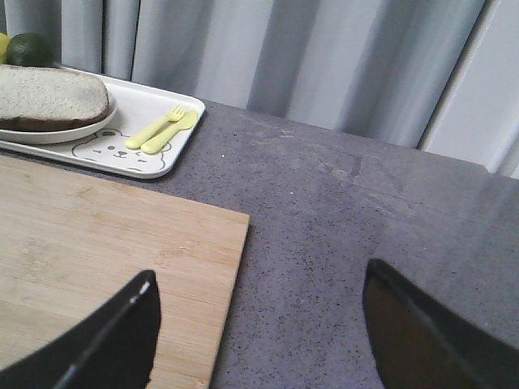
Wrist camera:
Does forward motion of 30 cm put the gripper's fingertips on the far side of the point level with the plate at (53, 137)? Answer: No.
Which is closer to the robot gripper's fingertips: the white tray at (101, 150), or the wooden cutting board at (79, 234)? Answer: wooden cutting board
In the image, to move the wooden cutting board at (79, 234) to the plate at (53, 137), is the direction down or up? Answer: up
